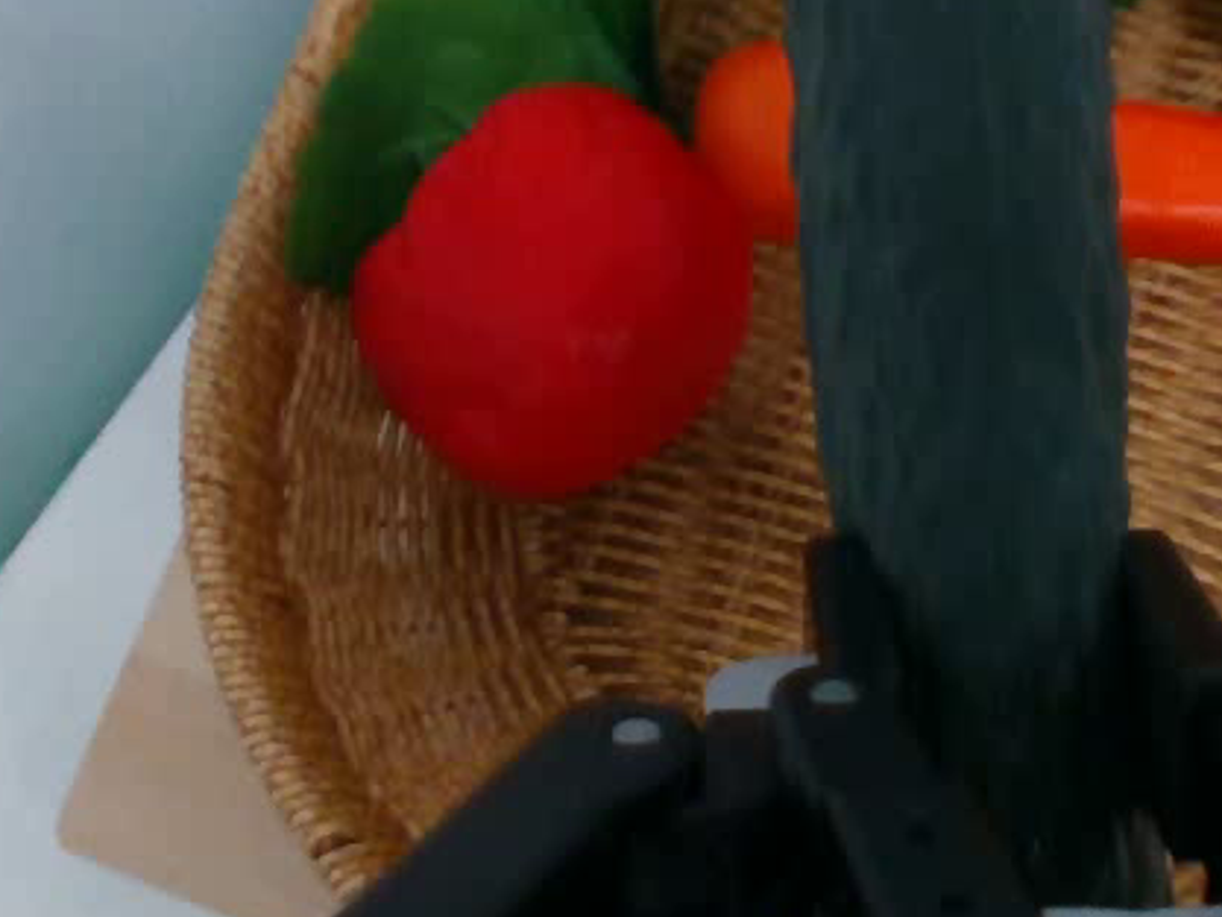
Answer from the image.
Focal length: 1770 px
**Question:** Is a finger opening of 10 cm too small for the red vegetable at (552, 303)? Reply YES or NO.
**Answer:** NO

**Question:** To get to the wooden cutting board at (168, 807), what vertical direction in the photo does the red vegetable need to move in?
**Answer:** down

**Question:** Someone wants to drag the wooden cutting board at (168, 807) to the red vegetable. Do they drag it right or left in the picture?
**Answer:** right

